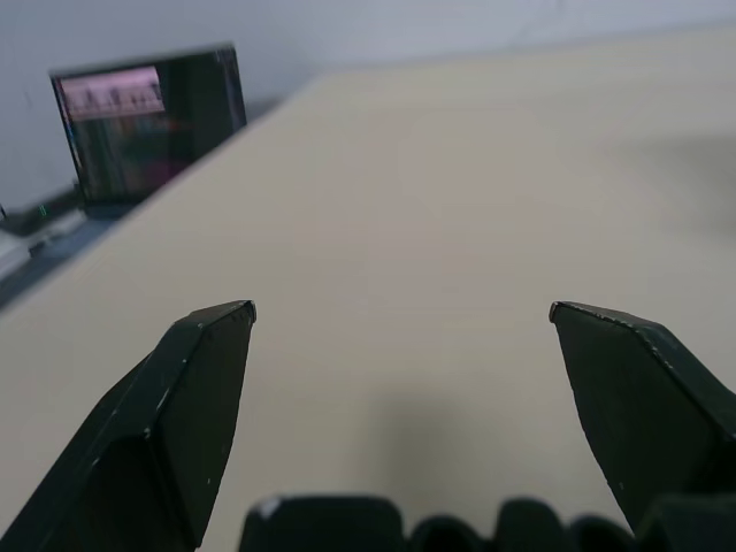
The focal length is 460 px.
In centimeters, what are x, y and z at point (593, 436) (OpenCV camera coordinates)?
(4.3, 3.0, 8.6)

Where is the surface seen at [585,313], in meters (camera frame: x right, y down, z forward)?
(0.044, 0.007, 0.090)

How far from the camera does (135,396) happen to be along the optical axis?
6.3cm

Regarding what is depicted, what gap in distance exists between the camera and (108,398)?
0.209ft

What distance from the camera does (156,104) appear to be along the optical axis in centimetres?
77.2

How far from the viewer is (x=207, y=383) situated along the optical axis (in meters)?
0.075

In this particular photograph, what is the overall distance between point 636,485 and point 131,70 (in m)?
0.900

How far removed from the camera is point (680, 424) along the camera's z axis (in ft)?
0.210

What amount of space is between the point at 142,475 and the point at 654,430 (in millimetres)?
75

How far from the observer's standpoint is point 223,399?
83mm

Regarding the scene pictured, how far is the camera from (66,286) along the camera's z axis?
0.248 metres

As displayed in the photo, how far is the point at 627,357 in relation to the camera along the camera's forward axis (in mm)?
76

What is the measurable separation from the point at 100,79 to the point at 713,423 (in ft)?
3.101

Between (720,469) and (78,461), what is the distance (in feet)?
0.272

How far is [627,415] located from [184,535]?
0.242 ft

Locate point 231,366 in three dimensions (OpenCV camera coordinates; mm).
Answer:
(-26, 17, 88)

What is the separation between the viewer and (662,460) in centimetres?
6.7

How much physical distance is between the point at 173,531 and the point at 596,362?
7.8cm
